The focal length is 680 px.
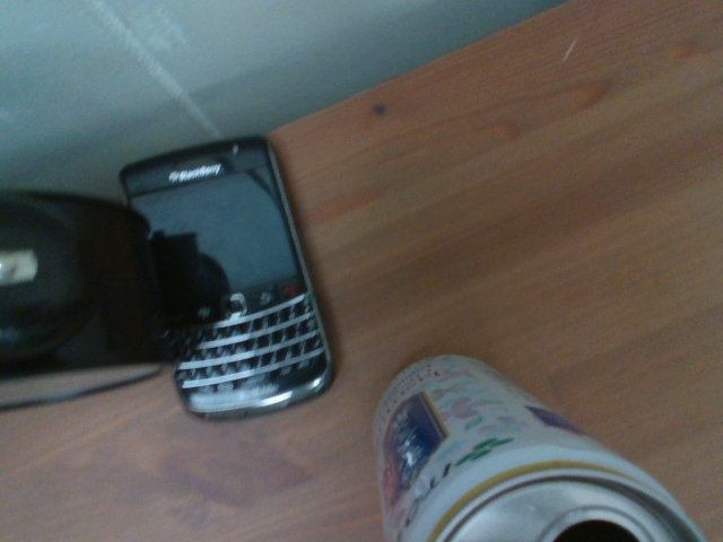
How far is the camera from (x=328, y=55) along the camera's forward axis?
32.0 centimetres

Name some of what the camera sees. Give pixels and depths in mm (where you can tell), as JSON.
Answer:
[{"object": "can", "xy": [486, 463]}, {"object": "black keypad phone", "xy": [243, 277], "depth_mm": 269}]

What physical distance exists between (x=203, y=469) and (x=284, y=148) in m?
0.134

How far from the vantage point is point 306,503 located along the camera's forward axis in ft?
0.893

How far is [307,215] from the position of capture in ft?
0.927

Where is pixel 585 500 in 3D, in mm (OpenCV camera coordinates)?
(44, 47, 137)

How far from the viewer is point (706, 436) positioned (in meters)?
0.276

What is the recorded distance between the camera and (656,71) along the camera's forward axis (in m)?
0.286

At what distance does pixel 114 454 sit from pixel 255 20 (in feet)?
0.601

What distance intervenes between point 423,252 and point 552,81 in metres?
0.089

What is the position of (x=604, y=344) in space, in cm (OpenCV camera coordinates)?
(9.8, 3.3, 27.8)

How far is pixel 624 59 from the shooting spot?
287mm

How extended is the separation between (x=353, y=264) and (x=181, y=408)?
0.090m

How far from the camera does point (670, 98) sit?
286 millimetres

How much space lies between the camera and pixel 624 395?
27.7 cm
